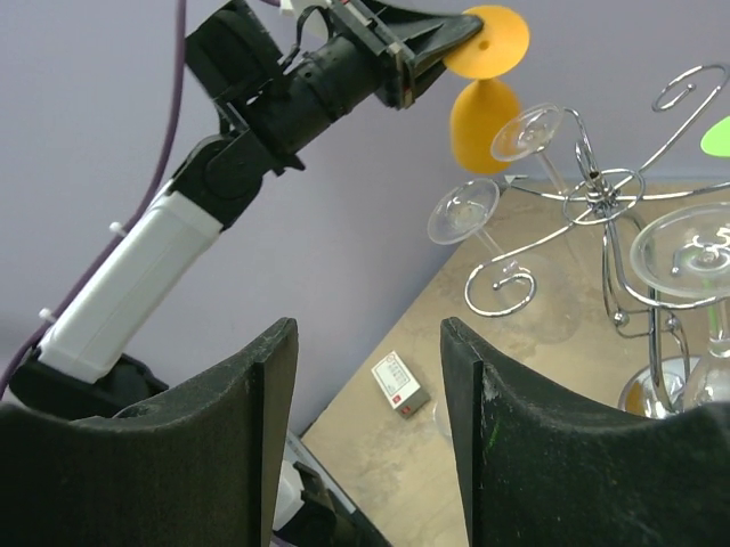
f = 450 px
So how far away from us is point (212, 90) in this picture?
Close to 34.9 cm.

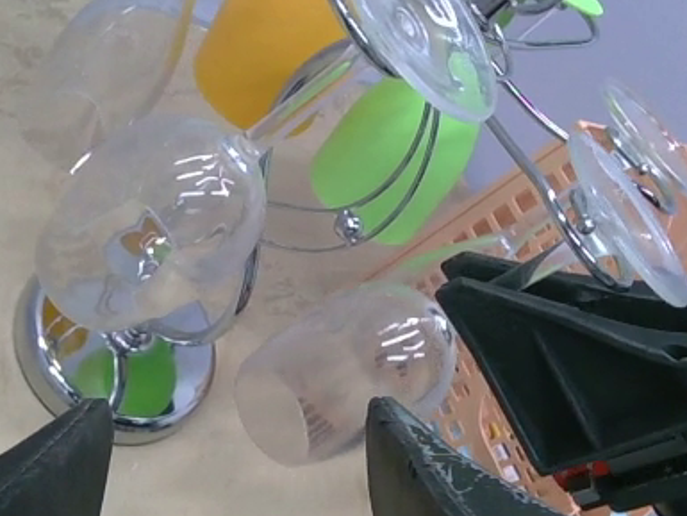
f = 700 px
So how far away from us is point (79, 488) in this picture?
Close to 11.5 cm.

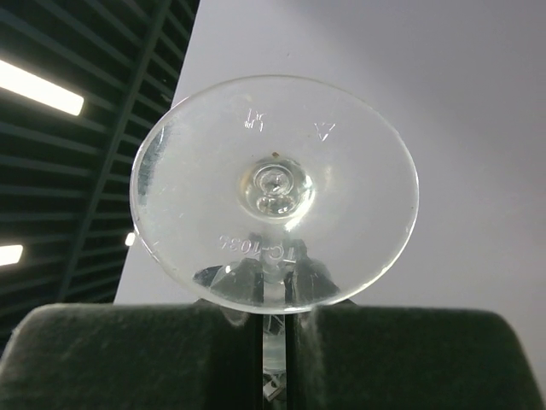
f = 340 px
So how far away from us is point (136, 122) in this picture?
Close to 241.4 cm.

